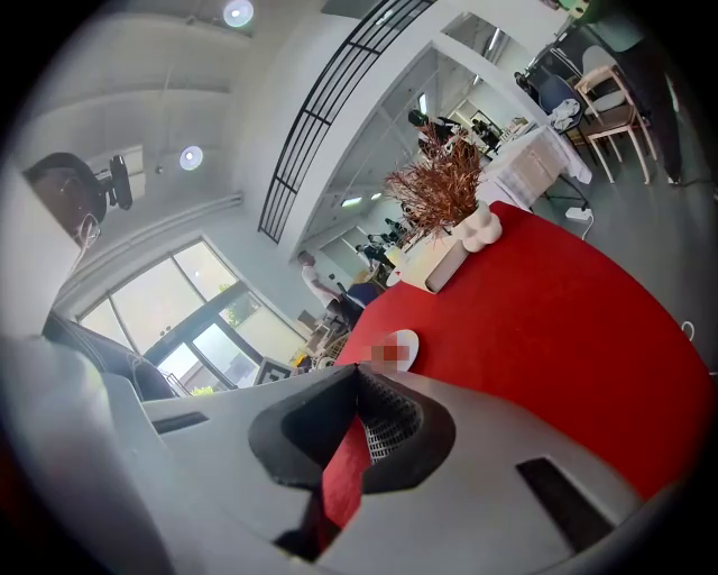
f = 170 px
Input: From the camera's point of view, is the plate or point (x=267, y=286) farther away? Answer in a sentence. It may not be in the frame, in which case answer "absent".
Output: Between point (x=267, y=286) and the plate, the one lying at greater depth is point (x=267, y=286).
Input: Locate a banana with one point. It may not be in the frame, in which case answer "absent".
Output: absent
